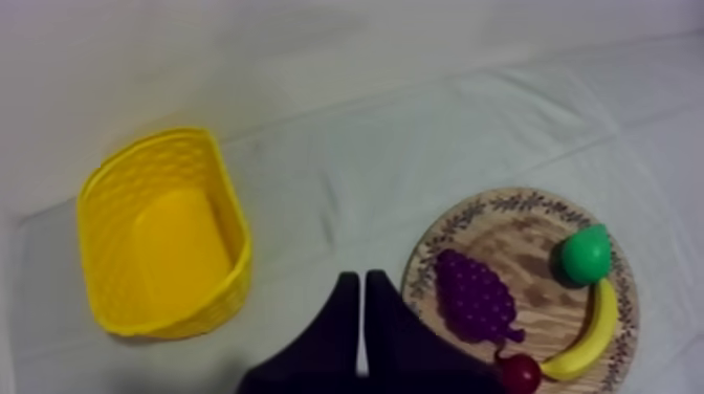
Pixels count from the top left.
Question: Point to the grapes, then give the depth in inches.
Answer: x=477, y=299, 16.3 in

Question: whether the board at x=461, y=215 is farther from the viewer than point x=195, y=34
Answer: Yes

